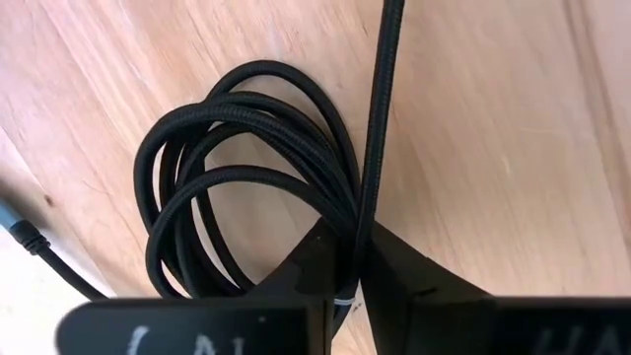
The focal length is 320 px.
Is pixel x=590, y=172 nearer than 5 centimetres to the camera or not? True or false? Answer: False.
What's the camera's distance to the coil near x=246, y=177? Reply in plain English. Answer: The camera's distance to the coil near x=246, y=177 comes out to 10.0 centimetres.
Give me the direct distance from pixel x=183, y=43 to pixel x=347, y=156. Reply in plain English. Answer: The 3D distance between pixel x=183, y=43 and pixel x=347, y=156 comes to 6.6 centimetres.
